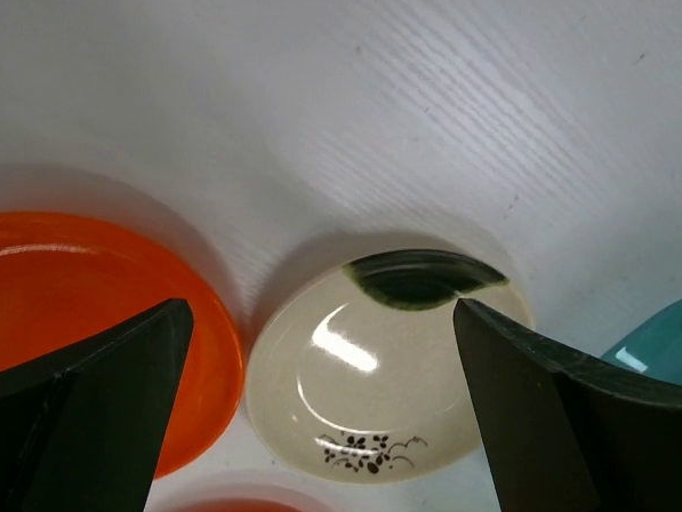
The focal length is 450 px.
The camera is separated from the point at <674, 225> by 0.232 m.
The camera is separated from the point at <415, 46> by 0.174 m.
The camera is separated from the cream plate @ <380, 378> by 0.239 m.
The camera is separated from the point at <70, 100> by 0.162 m.
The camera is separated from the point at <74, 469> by 0.086 m.
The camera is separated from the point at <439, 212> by 0.206 m.
